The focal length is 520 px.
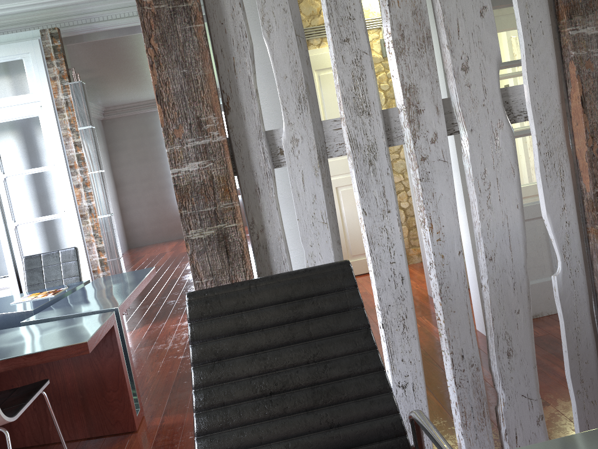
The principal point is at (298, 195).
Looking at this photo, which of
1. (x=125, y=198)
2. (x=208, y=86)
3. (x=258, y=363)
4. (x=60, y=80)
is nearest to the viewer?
(x=258, y=363)

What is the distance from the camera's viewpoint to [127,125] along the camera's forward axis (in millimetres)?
10950

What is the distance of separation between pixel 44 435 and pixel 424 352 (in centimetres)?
220

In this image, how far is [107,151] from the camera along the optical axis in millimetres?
10856

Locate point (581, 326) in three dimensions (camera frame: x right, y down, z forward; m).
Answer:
(0.94, 0.43, 1.71)

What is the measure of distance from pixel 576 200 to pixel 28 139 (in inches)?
186

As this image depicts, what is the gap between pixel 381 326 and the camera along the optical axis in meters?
1.65

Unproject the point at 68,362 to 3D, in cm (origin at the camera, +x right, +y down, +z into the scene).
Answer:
(-124, 90, 278)

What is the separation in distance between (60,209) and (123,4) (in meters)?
1.95

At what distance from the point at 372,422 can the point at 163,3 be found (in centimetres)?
125

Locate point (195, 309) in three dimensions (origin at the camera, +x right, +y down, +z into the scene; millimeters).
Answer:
(-248, 274, 1245)

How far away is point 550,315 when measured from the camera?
331 cm

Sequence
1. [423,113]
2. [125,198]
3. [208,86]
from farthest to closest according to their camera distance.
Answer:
[125,198]
[423,113]
[208,86]

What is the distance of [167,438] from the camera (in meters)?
2.66

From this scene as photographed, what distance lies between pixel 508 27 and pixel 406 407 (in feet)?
11.1

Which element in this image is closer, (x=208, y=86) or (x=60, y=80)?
(x=208, y=86)

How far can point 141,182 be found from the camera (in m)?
11.0

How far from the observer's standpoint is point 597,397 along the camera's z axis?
1735mm

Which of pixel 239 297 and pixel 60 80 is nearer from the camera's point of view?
pixel 239 297

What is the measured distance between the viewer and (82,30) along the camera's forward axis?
4.78 meters

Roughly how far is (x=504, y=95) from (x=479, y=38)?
195 millimetres

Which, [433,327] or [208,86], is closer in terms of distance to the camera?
[208,86]

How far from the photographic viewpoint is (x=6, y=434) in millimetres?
2097
